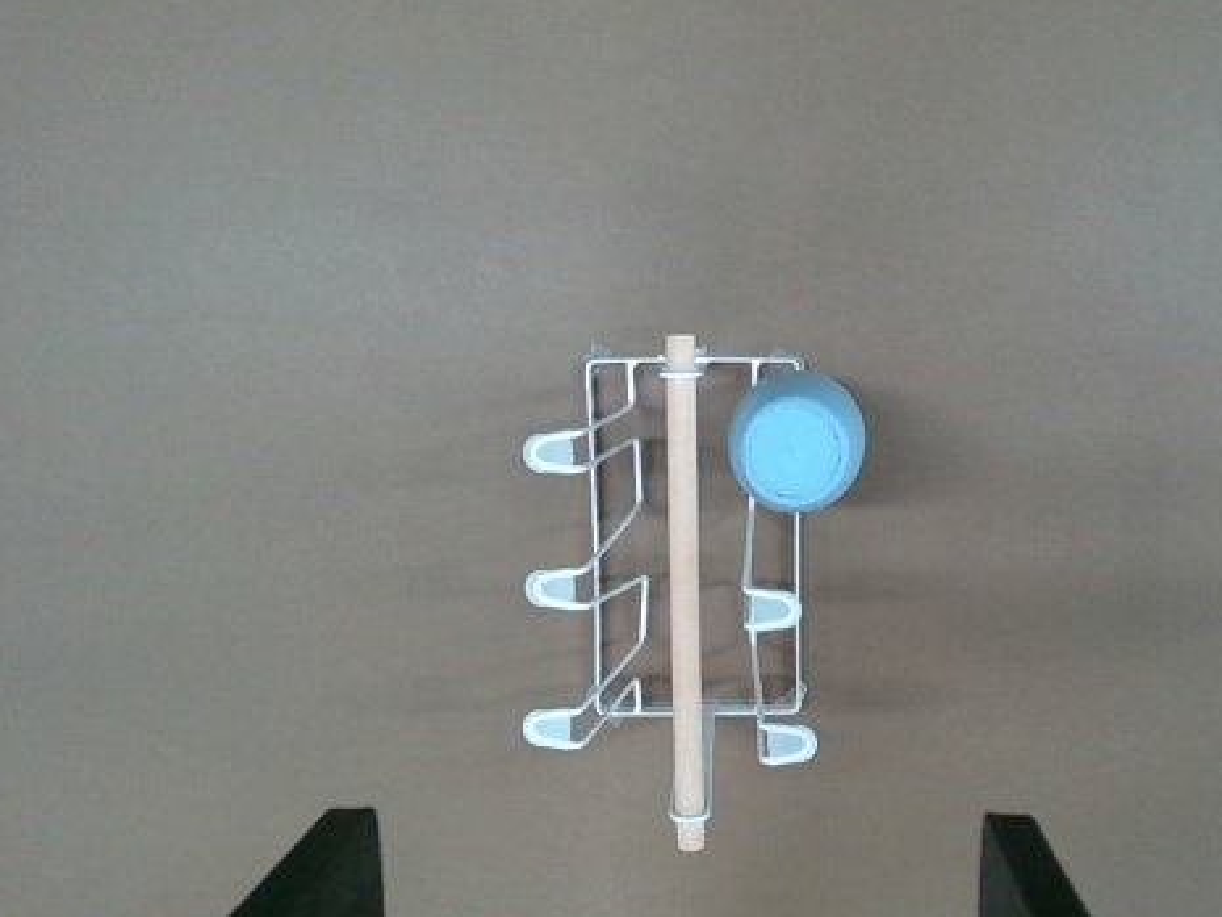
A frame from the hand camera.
Q: Can I get the width of the cup seen at [800, 437]?
A: approximately 66 millimeters
